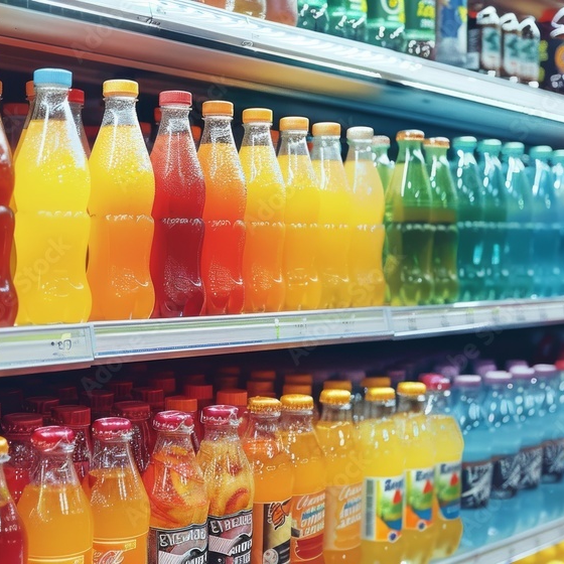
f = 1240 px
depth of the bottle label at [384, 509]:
1.4 metres.
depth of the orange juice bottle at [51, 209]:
1.1 metres.
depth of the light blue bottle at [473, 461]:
1.6 metres.
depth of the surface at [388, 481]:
1.4 metres.
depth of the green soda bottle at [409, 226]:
1.5 metres.
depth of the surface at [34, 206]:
1.1 metres.
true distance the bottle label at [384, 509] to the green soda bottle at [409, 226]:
0.3 metres.
